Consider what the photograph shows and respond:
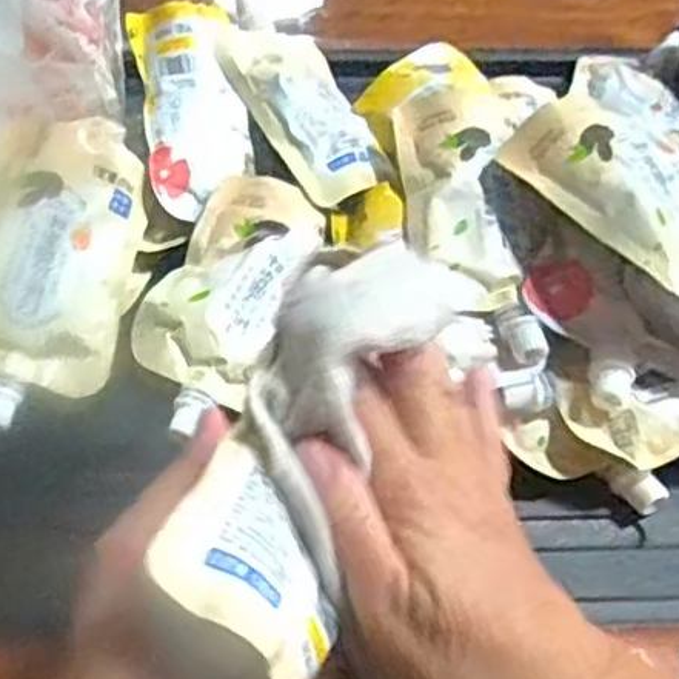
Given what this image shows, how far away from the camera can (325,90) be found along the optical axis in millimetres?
534

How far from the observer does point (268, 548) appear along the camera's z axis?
0.258m

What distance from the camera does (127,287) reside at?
0.452 metres

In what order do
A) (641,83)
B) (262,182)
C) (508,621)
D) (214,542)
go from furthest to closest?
(641,83) → (262,182) → (508,621) → (214,542)

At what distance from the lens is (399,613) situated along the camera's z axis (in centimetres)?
28.2

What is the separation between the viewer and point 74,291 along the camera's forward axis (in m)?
0.432

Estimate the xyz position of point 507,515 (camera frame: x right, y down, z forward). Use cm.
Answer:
(5.8, 6.3, 33.0)

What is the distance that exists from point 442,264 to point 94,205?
6.74 inches

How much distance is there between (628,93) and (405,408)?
0.354 m

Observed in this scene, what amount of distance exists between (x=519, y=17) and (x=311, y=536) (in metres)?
0.514

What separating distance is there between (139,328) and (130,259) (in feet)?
0.129

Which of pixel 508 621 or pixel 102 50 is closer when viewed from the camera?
pixel 508 621

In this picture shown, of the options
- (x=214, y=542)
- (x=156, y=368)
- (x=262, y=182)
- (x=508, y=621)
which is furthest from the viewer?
(x=262, y=182)

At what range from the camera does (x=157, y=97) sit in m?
0.489

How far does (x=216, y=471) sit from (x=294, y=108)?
0.287m

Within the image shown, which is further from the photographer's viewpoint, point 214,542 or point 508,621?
point 508,621

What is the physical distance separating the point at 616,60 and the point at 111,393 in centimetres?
39.5

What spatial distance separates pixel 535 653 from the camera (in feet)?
0.934

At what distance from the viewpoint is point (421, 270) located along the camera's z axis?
45.1 cm

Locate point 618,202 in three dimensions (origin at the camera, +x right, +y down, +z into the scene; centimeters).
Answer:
(11.9, -5.8, 43.3)

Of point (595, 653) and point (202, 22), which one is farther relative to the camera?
point (202, 22)

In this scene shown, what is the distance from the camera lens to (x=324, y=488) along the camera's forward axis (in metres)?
0.286

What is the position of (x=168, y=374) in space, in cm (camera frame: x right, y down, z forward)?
(-8.2, 1.7, 42.9)
